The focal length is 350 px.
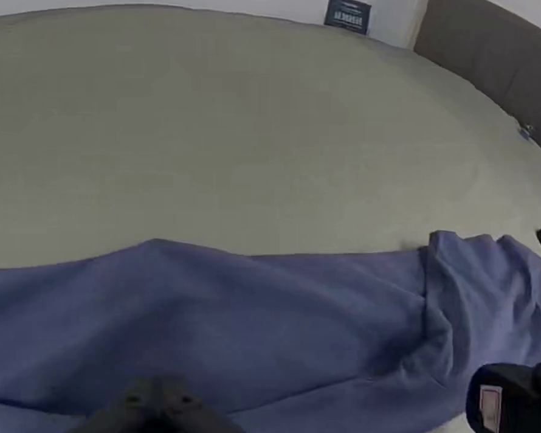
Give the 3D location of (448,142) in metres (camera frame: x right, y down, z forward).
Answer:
(0.326, -0.130, 0.576)

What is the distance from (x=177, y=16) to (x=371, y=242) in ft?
2.760

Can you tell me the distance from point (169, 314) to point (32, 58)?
55.8 cm

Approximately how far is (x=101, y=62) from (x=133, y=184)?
33.6 cm

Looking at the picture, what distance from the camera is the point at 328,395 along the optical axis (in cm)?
19.1

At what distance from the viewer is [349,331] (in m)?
0.228

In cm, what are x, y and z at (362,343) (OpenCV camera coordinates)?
(6.7, 8.5, 22.7)

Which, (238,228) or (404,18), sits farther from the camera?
(404,18)

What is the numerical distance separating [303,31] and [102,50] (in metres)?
0.629

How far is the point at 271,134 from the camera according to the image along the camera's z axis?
420 millimetres

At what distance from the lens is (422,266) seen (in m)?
0.300

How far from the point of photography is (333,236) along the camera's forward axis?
320 mm

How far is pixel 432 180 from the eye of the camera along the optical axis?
1.503 feet

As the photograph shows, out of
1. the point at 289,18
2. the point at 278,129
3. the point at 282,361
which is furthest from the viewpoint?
the point at 289,18

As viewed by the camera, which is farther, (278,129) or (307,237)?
(278,129)

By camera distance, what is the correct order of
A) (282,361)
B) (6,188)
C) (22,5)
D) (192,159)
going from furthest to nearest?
1. (22,5)
2. (192,159)
3. (6,188)
4. (282,361)

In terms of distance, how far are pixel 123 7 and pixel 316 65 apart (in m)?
0.634

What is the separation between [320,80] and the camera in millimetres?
616

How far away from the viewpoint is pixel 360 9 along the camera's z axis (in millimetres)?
1137

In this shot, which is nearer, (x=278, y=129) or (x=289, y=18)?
(x=278, y=129)

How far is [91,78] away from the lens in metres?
0.438

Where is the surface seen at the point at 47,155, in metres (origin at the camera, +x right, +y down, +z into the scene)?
(-0.220, -0.065, 0.292)

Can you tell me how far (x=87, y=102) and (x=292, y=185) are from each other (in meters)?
0.277
